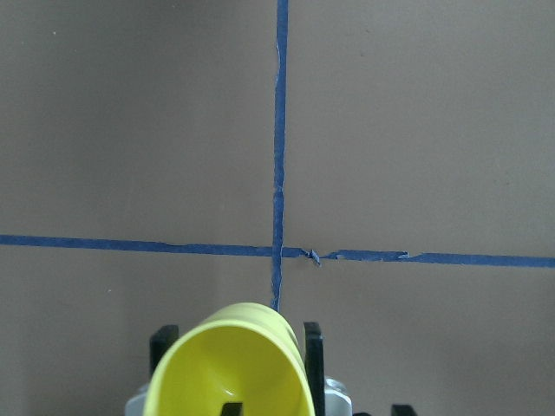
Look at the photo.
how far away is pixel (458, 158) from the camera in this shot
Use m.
About 0.373 m from the camera.
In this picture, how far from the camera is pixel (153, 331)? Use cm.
Somewhere near 40.2 cm.
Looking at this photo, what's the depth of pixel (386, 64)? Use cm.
Looks like 36.8 cm.
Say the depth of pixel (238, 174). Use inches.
I'd estimate 15.1 in.
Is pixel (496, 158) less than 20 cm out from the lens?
nope
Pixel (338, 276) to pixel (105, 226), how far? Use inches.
Around 9.2 in, point to point.
